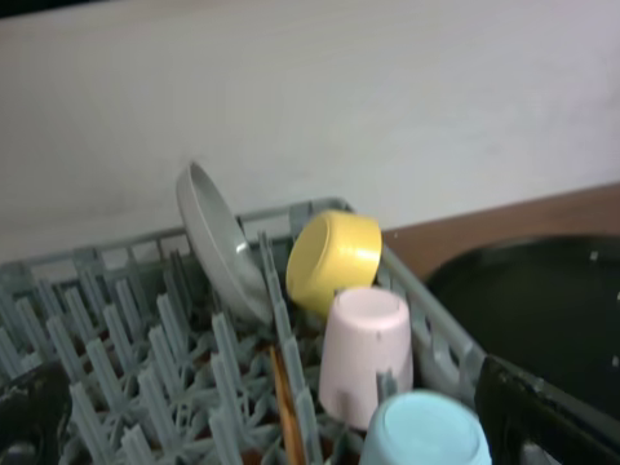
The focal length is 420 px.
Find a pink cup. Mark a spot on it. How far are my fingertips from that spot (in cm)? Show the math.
Where the fingertips would meet: at (271, 382), depth ≈ 9.5 cm
Pink cup: at (368, 349), depth ≈ 28.6 cm
Ahead = object depth - fingertip depth = 28.6 - 9.5 = 19.1 cm
Right of the fingertips ≈ 6.4 cm
Down from the fingertips ≈ 4.5 cm
Total distance = sqrt(ahead^2 + right^2 + down^2) = sqrt(19.1^2 + 6.4^2 + 4.5^2) = 20.6 cm
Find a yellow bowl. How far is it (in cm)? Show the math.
Location: (336, 251)
Opposite edges: (316, 313), (349, 214)
Apparent span = sqrt((349 - 316)^2 + (313 - 214)^2) = 104 px
Real span ≈ 10.0 cm
Depth = focal length * real span / apparent span = 420 * 10.0 / 104 = 40.4 cm
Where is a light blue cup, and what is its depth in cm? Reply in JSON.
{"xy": [425, 432], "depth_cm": 19.9}
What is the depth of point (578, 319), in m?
0.400
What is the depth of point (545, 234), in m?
0.569
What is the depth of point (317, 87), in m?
0.579
